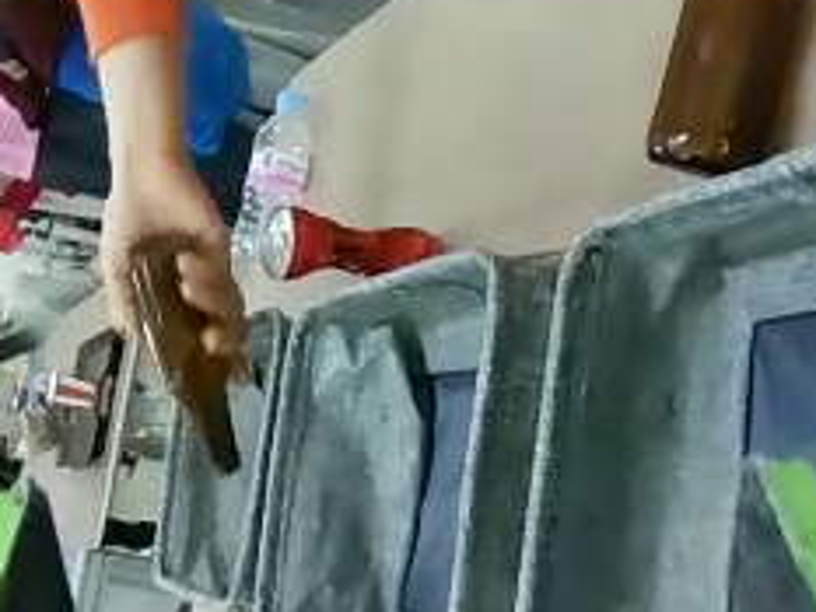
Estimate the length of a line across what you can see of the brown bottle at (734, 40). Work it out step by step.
Real size ≈ 5.6 cm
Edge pixels: (676, 25), (791, 55)
Size in pixels = √((791 - 676)² + (55 - 25)²) = 119 px
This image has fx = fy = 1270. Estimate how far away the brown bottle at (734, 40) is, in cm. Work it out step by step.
Distance from the camera = focal length · real size / size in pixels = 1270 · 5.6 / 119 = 59.8 cm
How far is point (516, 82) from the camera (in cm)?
84.9
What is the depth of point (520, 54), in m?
0.852
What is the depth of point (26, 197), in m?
3.070
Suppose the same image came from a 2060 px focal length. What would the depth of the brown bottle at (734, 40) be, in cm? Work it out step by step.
Distance from the camera = focal length · real size / size in pixels = 2060 · 5.6 / 119 = 96.9 cm
